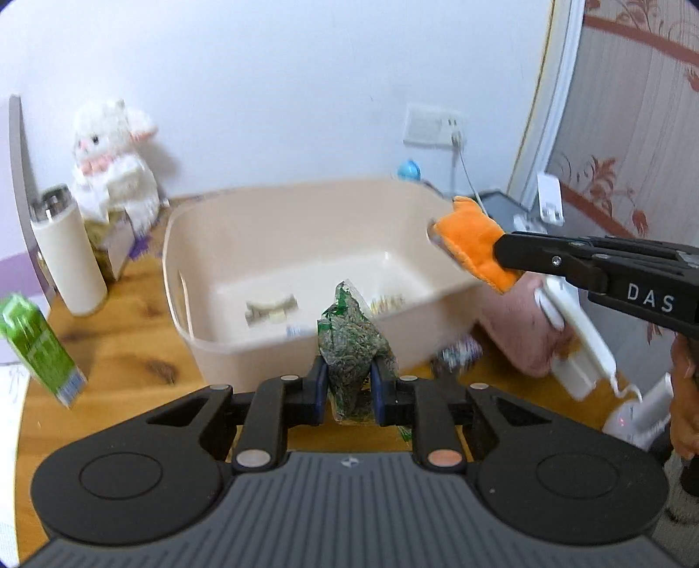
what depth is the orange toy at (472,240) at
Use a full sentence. The range from the camera to the orange toy at (472,240) is 168 millimeters.
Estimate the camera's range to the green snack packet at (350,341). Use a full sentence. The distance from the camera to the green snack packet at (350,341) comes out to 130 millimeters.
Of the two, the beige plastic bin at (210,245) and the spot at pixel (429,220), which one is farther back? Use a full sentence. Between the beige plastic bin at (210,245) and the spot at pixel (429,220), the object deeper in the scene is the spot at pixel (429,220).
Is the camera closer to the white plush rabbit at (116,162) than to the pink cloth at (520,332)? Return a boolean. False
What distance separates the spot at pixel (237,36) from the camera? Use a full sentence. The distance between the lens and the spot at pixel (237,36) is 406 millimeters.
